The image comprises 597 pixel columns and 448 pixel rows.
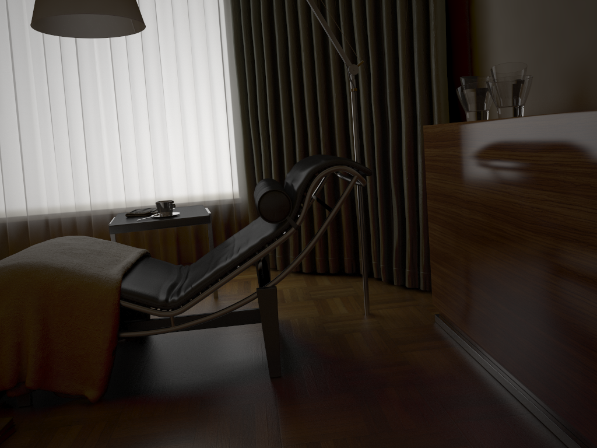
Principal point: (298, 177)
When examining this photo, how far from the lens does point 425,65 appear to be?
2.70m

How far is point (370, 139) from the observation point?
3.00 metres

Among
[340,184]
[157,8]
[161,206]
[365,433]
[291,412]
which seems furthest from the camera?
[157,8]

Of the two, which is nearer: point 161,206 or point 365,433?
point 365,433

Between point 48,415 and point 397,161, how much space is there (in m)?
2.00

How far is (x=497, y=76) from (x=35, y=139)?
307 cm

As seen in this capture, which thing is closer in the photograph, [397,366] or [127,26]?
[397,366]

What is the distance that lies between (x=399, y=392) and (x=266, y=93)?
2.19 m

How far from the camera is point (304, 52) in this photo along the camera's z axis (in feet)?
10.4

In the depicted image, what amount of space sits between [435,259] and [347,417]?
2.88ft

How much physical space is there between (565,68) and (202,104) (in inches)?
94.4

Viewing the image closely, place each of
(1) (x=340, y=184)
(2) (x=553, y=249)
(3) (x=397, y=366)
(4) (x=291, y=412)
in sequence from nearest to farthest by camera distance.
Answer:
(2) (x=553, y=249) < (4) (x=291, y=412) < (3) (x=397, y=366) < (1) (x=340, y=184)

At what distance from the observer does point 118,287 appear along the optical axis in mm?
1867

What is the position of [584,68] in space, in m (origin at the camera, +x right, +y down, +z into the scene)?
(1.03, -0.39, 1.85)

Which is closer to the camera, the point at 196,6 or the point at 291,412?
the point at 291,412

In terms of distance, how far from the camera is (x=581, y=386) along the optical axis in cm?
129

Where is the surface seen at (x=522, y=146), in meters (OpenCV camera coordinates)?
(0.64, -0.09, 1.48)

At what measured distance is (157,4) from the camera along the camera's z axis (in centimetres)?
358

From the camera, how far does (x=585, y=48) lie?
1833 millimetres

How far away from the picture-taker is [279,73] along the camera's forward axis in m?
3.29

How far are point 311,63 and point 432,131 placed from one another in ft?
4.06

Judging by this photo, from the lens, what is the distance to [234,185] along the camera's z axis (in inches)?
145

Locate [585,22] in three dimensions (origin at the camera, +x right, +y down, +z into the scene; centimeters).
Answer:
(102, -55, 182)
